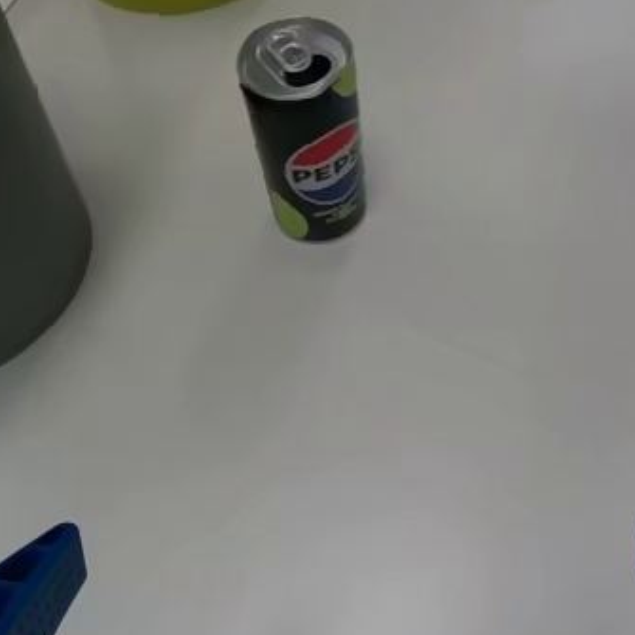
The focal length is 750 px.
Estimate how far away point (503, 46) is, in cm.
47.5
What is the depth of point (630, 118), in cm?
43.9
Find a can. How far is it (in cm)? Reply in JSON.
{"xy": [300, 91], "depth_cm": 32.0}
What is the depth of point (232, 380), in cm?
37.0
